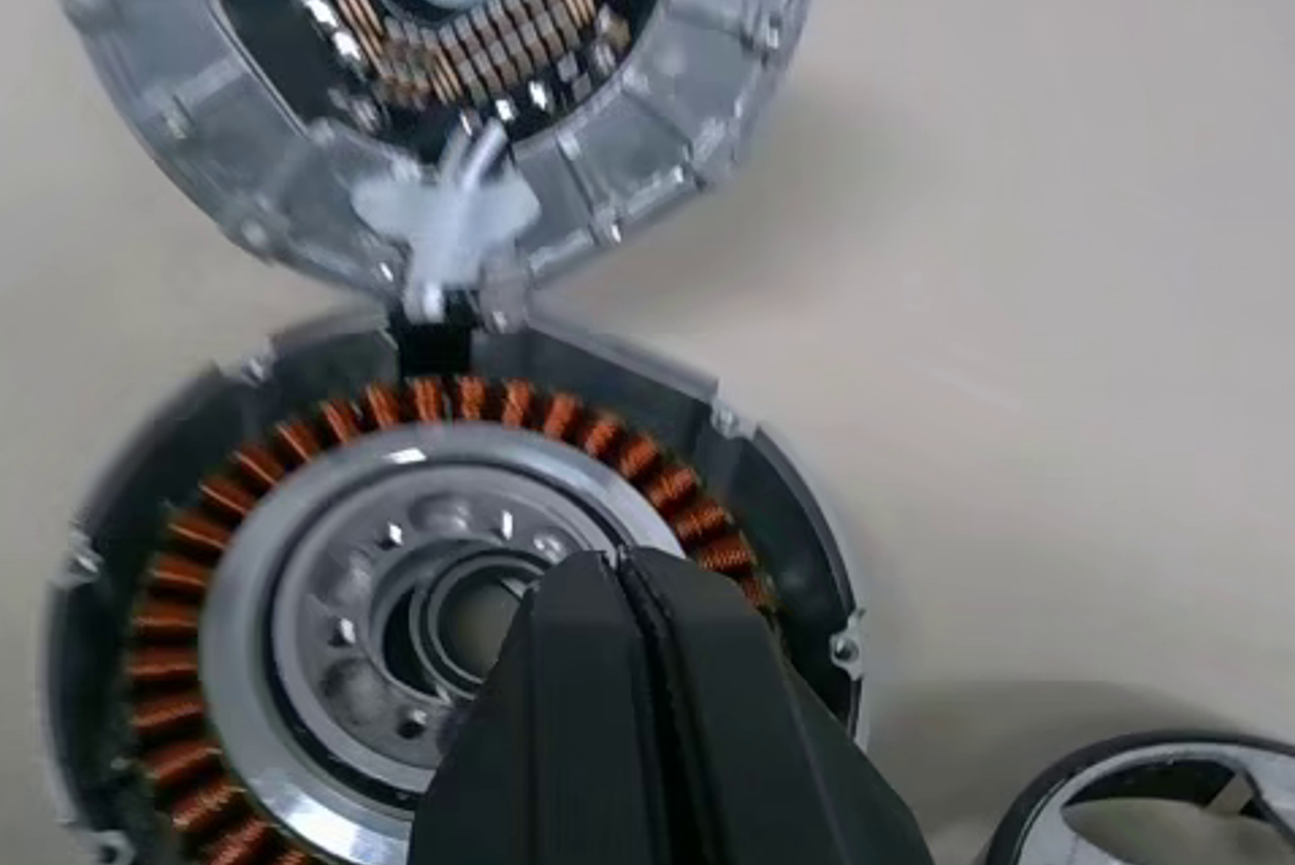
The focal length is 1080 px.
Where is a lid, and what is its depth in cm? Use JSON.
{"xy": [432, 50], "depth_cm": 13.6}
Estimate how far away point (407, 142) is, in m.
0.140
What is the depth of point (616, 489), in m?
0.138
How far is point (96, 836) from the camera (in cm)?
10.6
